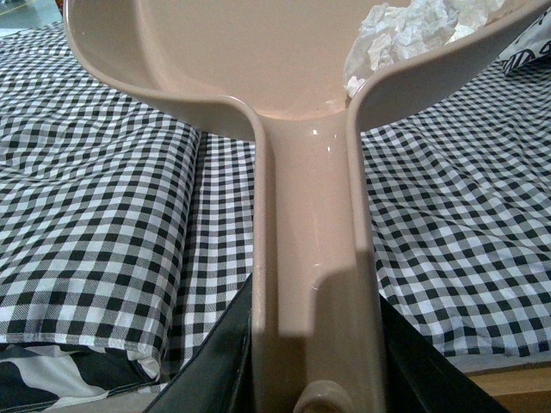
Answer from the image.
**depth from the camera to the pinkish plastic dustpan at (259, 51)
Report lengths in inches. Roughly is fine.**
7 inches

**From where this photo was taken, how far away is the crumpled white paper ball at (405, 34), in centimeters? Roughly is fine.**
13 centimeters

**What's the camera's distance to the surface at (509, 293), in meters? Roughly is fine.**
0.33 meters

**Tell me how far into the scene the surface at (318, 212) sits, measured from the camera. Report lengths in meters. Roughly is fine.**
0.09 meters

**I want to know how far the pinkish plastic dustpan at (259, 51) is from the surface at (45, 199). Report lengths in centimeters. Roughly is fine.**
31 centimeters

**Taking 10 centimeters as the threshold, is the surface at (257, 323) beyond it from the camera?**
Nope

